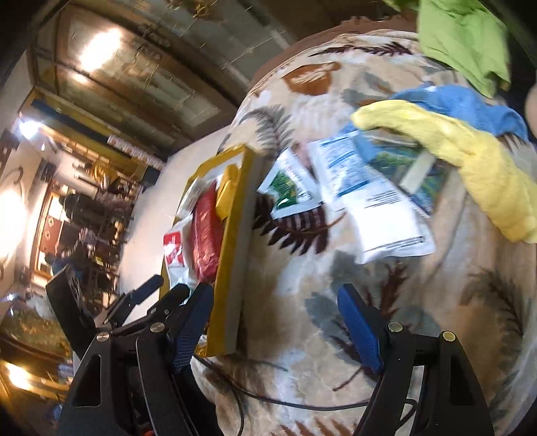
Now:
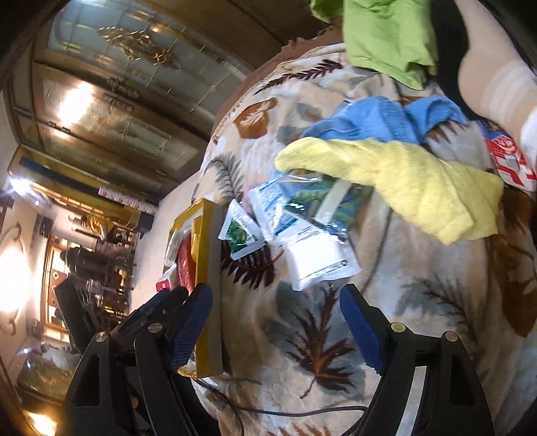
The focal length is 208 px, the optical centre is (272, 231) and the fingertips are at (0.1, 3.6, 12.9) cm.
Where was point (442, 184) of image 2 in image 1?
[520, 184]
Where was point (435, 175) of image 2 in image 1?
[515, 174]
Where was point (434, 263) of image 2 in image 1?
[498, 257]
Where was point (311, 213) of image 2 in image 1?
[397, 177]
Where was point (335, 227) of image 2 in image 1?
[420, 198]
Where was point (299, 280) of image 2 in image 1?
[364, 251]
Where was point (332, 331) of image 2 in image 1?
[398, 314]
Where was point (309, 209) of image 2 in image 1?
[395, 172]
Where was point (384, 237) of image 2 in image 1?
[458, 222]
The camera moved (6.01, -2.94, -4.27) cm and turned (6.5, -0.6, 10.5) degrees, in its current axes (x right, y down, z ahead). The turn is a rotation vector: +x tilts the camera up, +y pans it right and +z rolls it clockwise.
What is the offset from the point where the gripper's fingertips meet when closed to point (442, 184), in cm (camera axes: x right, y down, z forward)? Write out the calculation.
Same point in image 1: (520, 184)
Lens distortion: too large to triangulate
Depth by eye ≈ 11.1 cm
Right of the camera ≈ 12.4 cm
Down from the camera ≈ -3.4 cm
Offset = (right, down, depth) - fingertips = (12.4, -3.4, 11.1) - (0.1, 3.6, 12.9) = (12.3, -7.0, -1.8) cm
If I closed now, would that point be between the fingertips? no
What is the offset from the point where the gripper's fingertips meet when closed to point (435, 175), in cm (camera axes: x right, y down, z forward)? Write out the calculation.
Same point in image 1: (515, 174)
Lens distortion: too large to triangulate
Depth by eye ≈ 11.4 cm
Right of the camera ≈ 11.9 cm
Down from the camera ≈ -4.1 cm
Offset = (right, down, depth) - fingertips = (11.9, -4.1, 11.4) - (0.1, 3.6, 12.9) = (11.8, -7.7, -1.5) cm
If I closed now, would that point be between the fingertips? no
